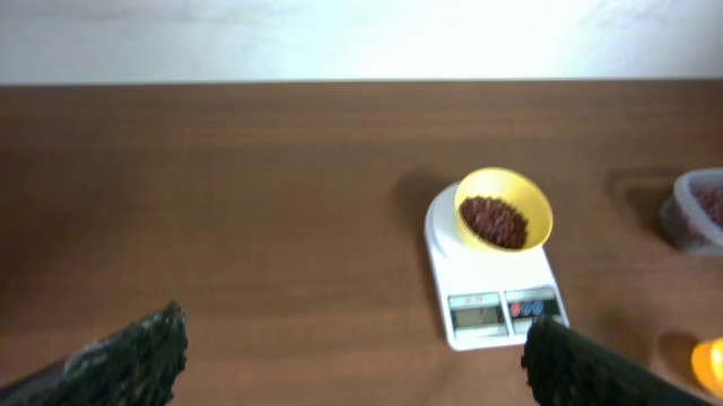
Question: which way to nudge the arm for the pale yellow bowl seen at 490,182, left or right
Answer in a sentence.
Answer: From the hand's current position, the pale yellow bowl seen at 490,182 is to the right.

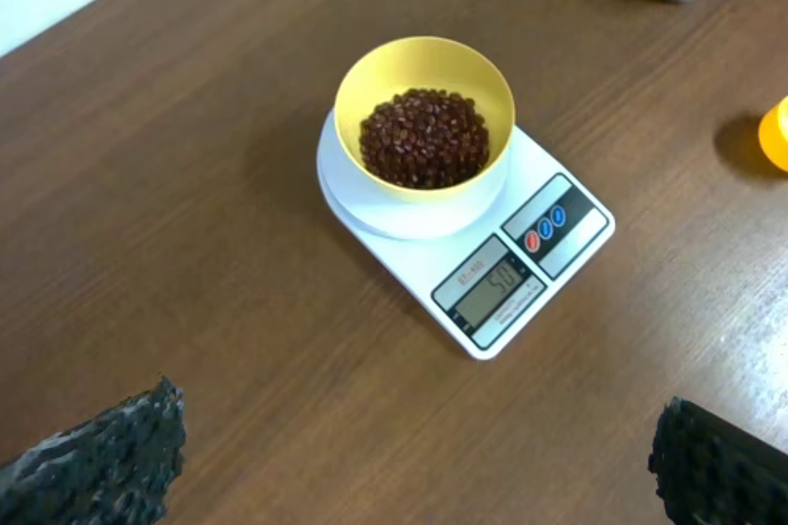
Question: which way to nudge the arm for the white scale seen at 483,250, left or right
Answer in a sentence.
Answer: From the hand's current position, the white scale seen at 483,250 is to the right.

